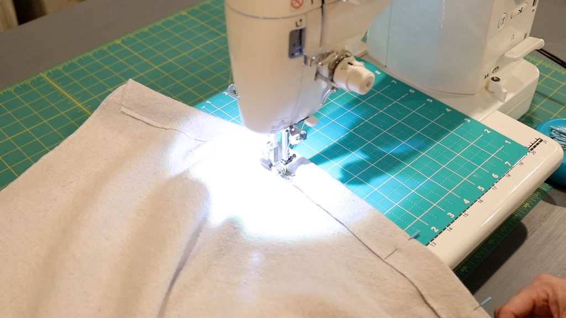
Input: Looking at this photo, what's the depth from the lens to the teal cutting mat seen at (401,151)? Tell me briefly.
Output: The depth is 33.9 inches.
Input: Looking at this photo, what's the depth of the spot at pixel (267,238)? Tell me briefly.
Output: The depth is 29.7 inches.
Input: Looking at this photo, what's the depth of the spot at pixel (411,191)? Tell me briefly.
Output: The depth is 32.1 inches.
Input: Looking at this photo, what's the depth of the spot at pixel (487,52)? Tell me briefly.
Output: The depth is 34.9 inches.
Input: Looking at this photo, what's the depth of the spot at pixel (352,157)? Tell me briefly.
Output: The depth is 33.5 inches.
